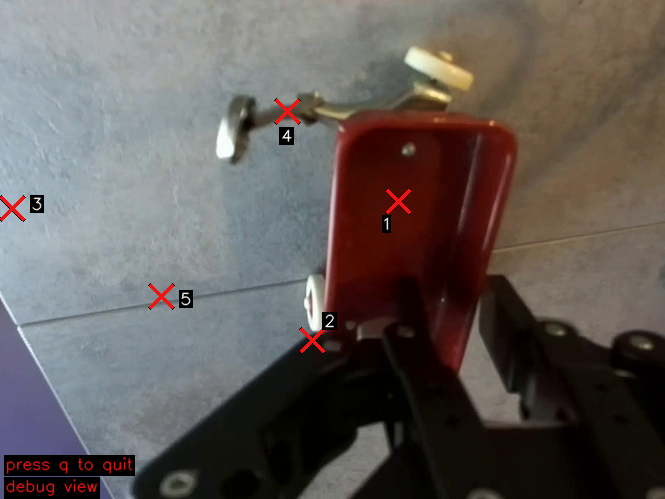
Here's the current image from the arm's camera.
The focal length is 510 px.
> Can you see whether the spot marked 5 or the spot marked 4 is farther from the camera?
spot marked 5
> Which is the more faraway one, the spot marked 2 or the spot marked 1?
spot marked 1
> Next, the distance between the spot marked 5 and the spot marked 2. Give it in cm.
8.8
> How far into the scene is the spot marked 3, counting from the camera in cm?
16.3
